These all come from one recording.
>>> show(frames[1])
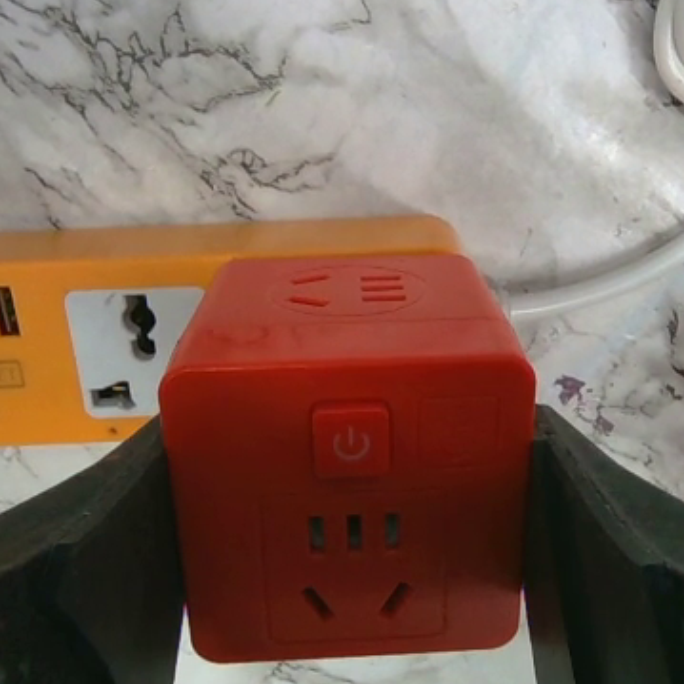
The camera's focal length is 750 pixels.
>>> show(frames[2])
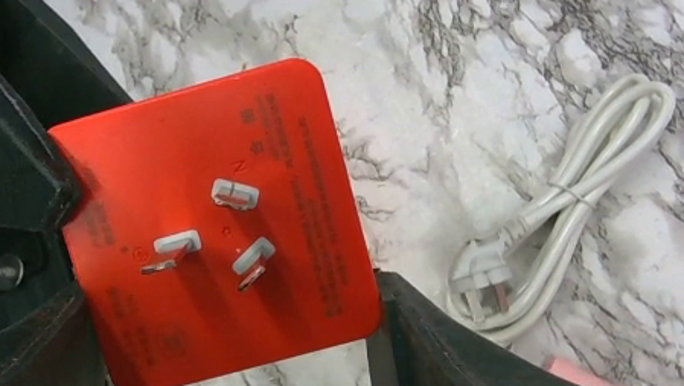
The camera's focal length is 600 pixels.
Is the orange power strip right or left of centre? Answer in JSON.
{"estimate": "left"}

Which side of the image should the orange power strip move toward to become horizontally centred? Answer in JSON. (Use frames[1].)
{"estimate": "right"}

